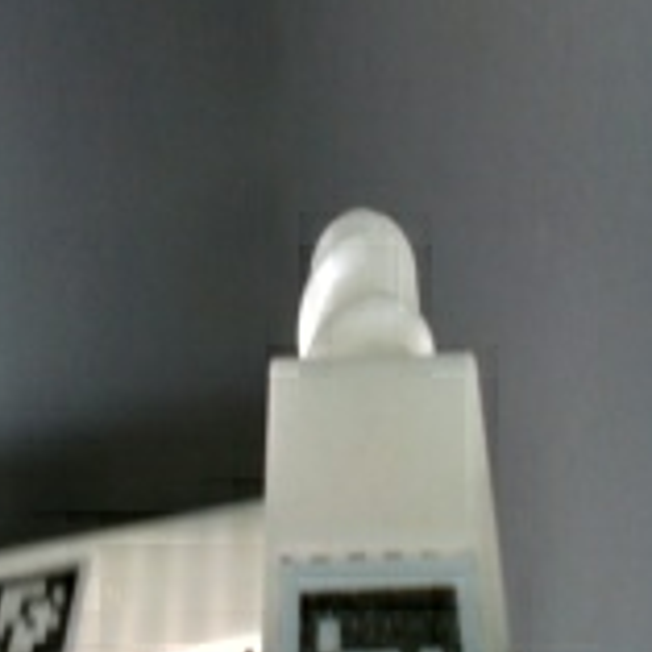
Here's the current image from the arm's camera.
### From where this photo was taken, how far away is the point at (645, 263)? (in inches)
6.7

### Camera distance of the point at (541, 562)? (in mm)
190

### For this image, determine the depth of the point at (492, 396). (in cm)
17.5

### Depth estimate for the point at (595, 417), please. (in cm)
18.1

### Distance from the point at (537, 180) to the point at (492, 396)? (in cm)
3.4

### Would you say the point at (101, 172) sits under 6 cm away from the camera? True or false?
false

